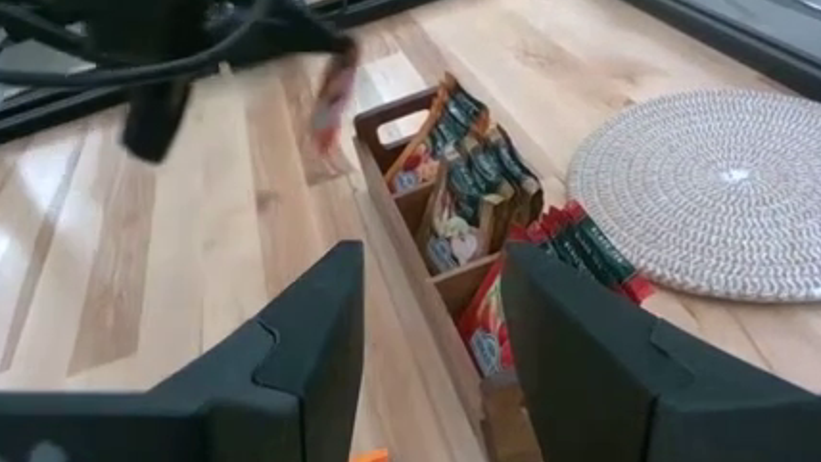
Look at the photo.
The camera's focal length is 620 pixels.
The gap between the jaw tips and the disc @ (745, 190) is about 13.2 inches.
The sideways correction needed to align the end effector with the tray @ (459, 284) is 1.3 inches to the right.
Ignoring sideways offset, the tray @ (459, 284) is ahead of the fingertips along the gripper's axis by 7.0 inches.
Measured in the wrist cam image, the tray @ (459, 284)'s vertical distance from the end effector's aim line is 4.6 inches down.
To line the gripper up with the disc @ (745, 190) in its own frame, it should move 8.3 inches to the right and 3.7 inches down.
